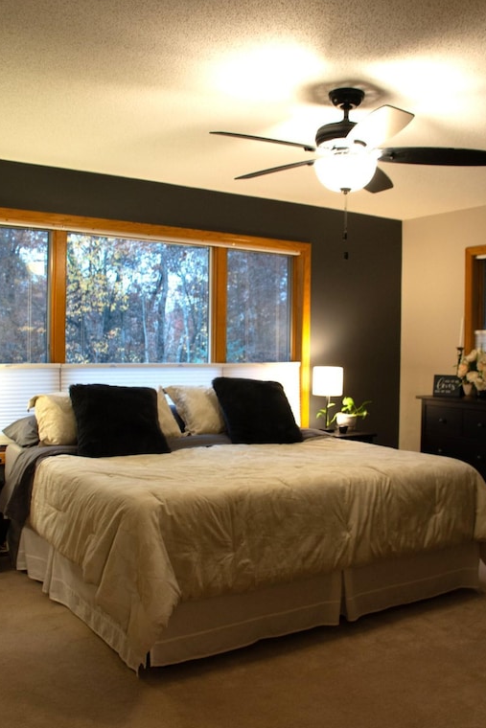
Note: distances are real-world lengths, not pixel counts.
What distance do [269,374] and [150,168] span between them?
188 centimetres

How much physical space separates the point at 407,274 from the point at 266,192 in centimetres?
174

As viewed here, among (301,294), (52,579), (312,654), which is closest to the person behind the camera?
(312,654)

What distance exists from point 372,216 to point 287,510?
12.9 ft

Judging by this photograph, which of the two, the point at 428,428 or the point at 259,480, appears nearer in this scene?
the point at 259,480

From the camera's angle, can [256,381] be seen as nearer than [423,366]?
Yes

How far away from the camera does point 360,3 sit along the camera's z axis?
248 cm

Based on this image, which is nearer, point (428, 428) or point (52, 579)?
point (52, 579)

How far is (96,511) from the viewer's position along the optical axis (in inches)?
120

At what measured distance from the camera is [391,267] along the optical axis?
6.55 meters

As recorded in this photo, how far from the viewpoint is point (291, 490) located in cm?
320

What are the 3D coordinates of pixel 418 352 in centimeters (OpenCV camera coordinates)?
(159, -10, 647)

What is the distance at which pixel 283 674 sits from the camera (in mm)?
2857

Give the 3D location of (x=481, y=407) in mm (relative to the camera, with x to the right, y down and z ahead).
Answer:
(1760, 322, 5265)

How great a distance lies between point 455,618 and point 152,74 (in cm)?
289

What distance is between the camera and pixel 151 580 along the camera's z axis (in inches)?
106

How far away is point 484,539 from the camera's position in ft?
12.2

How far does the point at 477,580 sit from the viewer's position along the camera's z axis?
150 inches

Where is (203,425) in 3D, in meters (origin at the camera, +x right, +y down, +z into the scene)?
(-0.25, 0.40, 4.67)

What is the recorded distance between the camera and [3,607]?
11.6ft

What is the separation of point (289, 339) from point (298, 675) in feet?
11.6

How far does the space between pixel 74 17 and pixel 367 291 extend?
4.18 metres

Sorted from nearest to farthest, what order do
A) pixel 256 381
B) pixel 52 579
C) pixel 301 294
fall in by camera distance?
pixel 52 579, pixel 256 381, pixel 301 294
